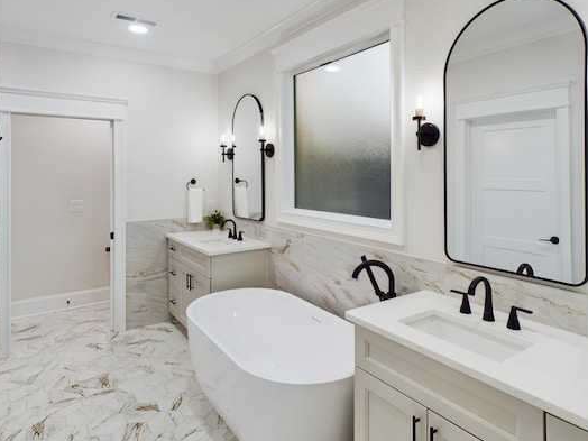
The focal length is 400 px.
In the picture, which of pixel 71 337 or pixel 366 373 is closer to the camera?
pixel 366 373

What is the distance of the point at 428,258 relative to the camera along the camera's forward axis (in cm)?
207

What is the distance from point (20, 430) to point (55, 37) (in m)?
3.02

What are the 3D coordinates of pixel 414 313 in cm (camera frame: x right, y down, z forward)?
(53, 41, 172)

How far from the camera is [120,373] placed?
120 inches

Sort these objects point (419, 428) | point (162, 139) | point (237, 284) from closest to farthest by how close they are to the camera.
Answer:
point (419, 428), point (237, 284), point (162, 139)

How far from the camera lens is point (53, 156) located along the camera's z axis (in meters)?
4.45

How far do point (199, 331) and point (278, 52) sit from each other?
223 centimetres

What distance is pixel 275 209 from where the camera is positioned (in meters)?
3.39

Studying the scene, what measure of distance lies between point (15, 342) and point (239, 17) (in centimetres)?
346

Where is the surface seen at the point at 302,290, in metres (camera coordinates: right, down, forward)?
(0.07, 0.54, 3.06)

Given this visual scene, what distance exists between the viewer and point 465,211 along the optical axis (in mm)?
1891

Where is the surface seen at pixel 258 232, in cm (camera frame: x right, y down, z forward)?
(-32, 12, 364)

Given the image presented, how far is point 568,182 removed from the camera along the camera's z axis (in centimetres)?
152

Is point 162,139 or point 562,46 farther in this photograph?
point 162,139

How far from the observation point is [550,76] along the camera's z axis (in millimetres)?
1564

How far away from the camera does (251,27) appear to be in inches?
127

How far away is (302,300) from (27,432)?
183 cm

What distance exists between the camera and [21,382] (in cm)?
290

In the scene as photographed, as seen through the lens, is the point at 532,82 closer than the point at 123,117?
Yes

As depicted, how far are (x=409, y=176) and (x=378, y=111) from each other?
1.96 feet

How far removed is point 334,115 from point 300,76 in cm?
54

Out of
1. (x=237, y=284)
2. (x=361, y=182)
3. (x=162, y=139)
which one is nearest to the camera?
(x=361, y=182)
